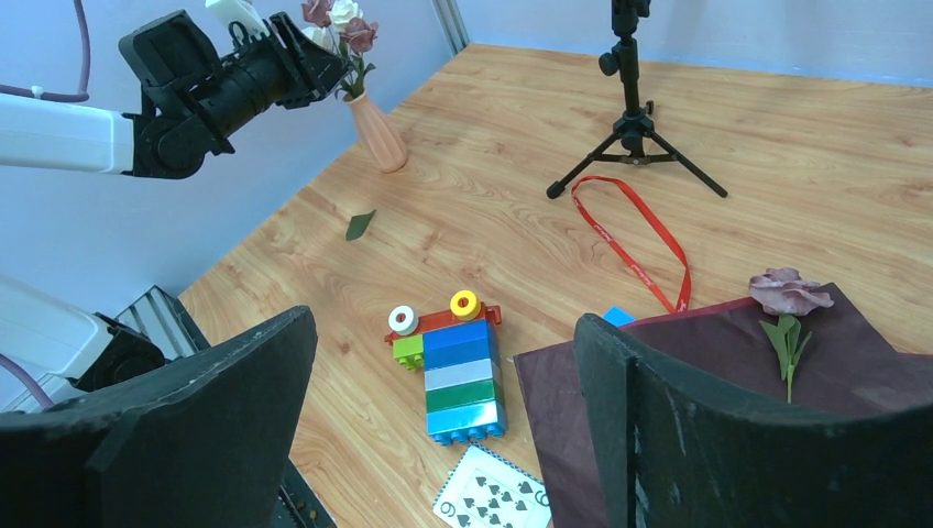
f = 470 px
Suppose I rotate this shot 90° clockwise to make it portrait. Will the dusty purple rose located at (786, 294) sit lower or higher in the frame than the vase?
Answer: lower
If the two objects were slid sideways until they lined up along the camera's line of sight, which would block the other from view, the dusty purple rose located at (786, 294) or the vase?
Answer: the dusty purple rose
Were this image turned on its side counterclockwise, would the dusty purple rose located at (786, 294) be shown below or above the vase?
Answer: above
With a depth crop keeping only points farther than some threshold, which of the vase or the dusty purple rose located at (786, 294) could be kept while the other is removed?
Answer: the vase
